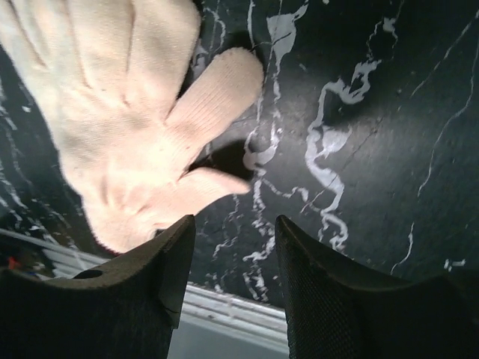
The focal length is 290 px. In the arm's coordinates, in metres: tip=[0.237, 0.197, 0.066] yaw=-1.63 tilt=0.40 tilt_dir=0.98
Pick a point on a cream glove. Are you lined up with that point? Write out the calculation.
Cream glove: at (102, 63)
Spot straight below the gripper: (265, 164)
Offset right in the picture ≈ -0.090 m
Offset up in the picture ≈ 0.060 m
Picture right, in the arm's axes = (cos(yaw), sin(yaw)) = (cos(-1.63), sin(-1.63)) = (-0.059, -0.998)
Picture up, in the arm's axes = (-sin(yaw), cos(yaw)) = (0.998, -0.059)
Move = offset right × picture right + offset up × picture up = -0.090 × (-0.059, -0.998) + 0.060 × (0.998, -0.059) = (0.065, 0.086) m
New position = tip + move = (0.237, 0.197) + (0.065, 0.086) = (0.302, 0.283) m
Length of the move = √(0.065² + 0.086²) = 0.108 m
Lined up (within 0.02 m)? 0.108 ≥ 0.02, so no
